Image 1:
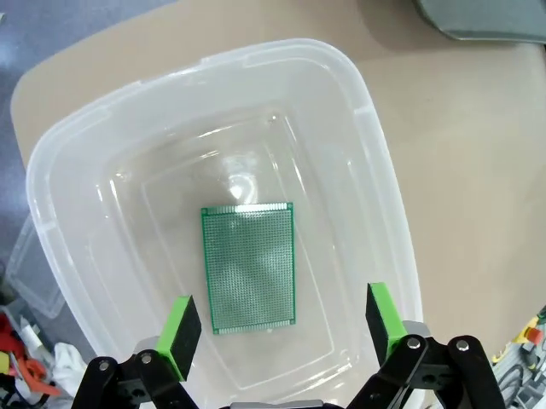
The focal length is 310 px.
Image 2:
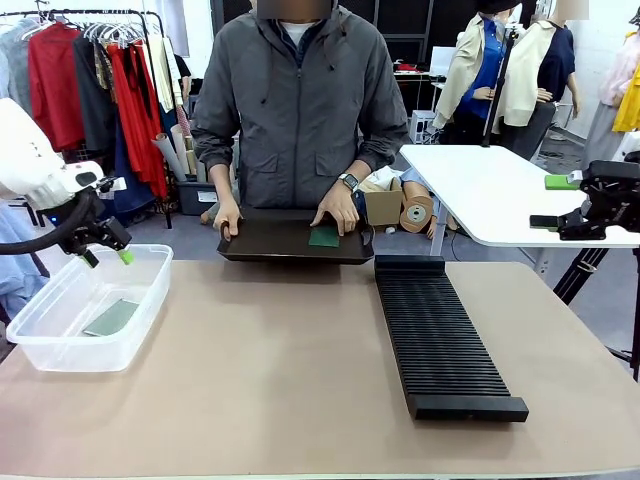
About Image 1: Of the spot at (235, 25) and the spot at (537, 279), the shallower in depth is the spot at (235, 25).
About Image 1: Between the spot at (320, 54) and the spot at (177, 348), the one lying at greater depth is the spot at (320, 54).
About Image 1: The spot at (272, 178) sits 0.27 metres from the camera.
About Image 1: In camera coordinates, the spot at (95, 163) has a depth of 0.23 metres.
